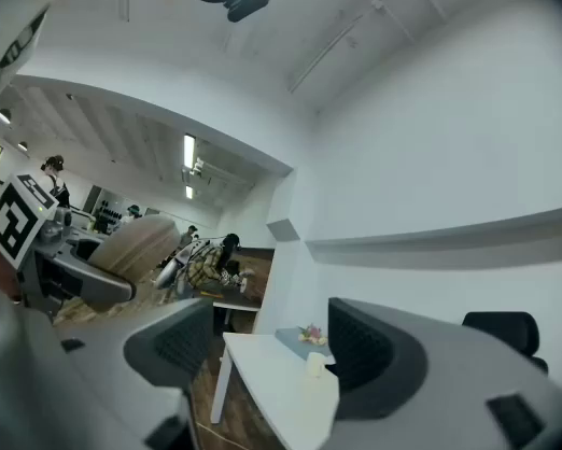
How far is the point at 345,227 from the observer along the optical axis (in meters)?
1.007

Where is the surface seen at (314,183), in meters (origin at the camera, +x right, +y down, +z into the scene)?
(0.314, -0.377, 1.452)

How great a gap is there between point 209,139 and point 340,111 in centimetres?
133.8

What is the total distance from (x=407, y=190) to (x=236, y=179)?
323.8 cm

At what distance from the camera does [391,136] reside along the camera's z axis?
0.867 m

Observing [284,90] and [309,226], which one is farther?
[284,90]

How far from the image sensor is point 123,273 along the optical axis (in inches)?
5.07

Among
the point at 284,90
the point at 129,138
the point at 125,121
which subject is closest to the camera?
the point at 284,90

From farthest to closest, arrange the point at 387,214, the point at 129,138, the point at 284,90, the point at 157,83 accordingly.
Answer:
the point at 129,138, the point at 284,90, the point at 157,83, the point at 387,214

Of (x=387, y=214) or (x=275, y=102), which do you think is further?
(x=275, y=102)

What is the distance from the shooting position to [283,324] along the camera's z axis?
114.9cm

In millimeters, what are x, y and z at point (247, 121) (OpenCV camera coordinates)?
(-294, -950, 1297)

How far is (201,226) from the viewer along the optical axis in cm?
532.6

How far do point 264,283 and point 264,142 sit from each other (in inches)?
64.48

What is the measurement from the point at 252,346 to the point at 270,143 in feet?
5.101

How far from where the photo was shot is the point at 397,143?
0.819m

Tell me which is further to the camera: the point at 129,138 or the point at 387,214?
the point at 129,138

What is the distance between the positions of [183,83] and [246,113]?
654 mm

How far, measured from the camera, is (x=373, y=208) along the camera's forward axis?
87.4cm

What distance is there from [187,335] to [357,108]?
5.761ft

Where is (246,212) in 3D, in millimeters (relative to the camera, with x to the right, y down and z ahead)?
(-716, -254, 3264)

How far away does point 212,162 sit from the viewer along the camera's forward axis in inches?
130.35

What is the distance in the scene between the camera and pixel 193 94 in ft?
3.442
